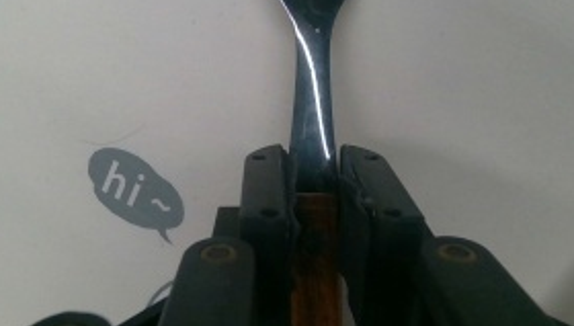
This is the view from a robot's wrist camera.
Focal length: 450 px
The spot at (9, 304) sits 14.1 cm from the camera.
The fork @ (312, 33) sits 9.1 cm from the camera.
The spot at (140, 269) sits 13.3 cm from the camera.
